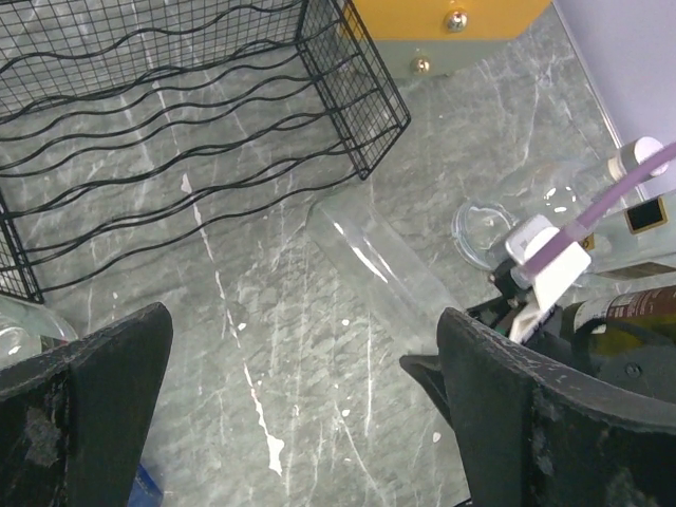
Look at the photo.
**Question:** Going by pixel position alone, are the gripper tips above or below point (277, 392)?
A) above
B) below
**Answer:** A

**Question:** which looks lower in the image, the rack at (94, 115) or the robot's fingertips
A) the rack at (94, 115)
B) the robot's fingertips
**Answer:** B

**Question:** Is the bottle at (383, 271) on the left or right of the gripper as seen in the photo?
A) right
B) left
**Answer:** A

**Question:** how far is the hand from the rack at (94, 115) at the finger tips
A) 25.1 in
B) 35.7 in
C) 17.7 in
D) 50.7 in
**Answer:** C

